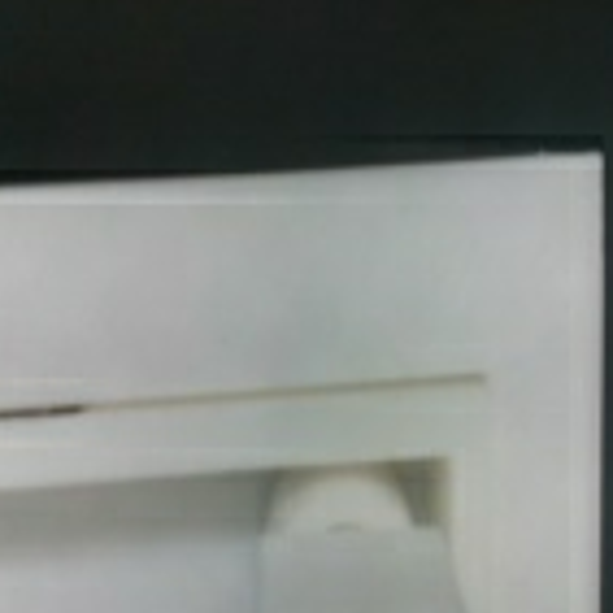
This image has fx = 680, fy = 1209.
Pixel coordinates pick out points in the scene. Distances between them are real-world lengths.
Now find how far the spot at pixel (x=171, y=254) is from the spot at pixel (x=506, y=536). roughly 6.4 cm
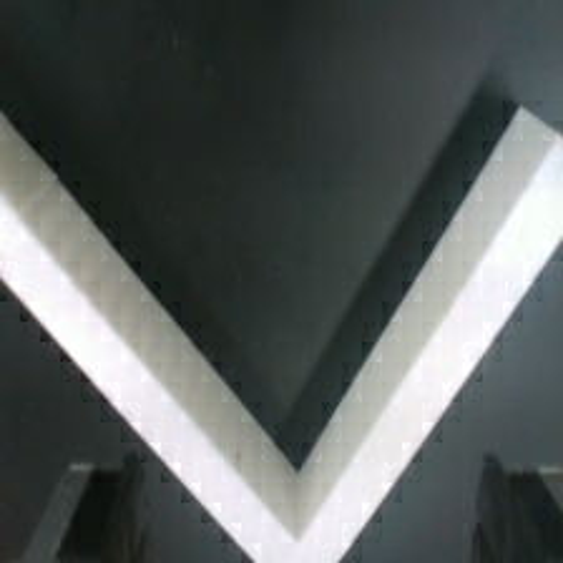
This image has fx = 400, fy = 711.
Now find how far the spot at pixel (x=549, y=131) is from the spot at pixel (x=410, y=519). roughly 13.8 cm
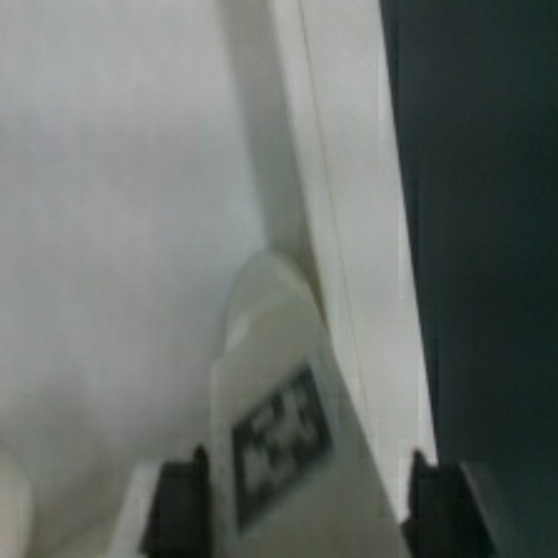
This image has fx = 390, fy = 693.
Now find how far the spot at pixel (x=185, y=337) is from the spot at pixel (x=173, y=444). roughly 2.5 cm
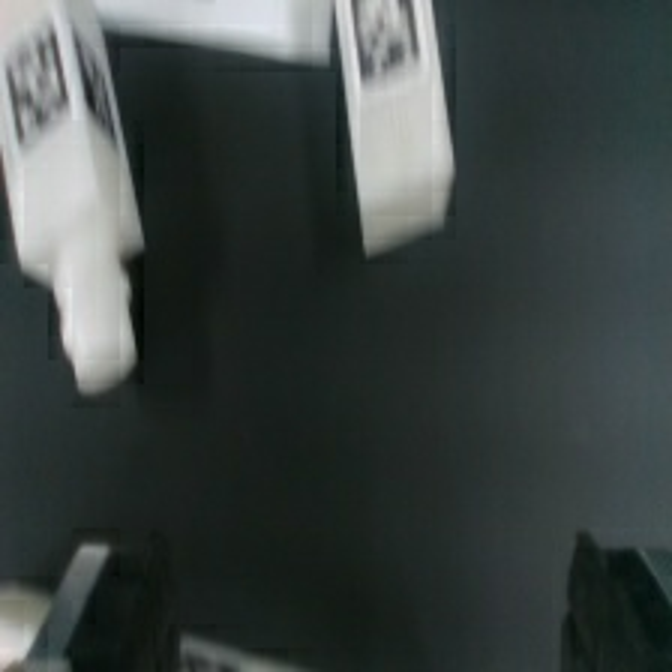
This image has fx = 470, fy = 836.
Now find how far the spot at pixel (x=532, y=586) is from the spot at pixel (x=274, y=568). roughly 8.8 cm
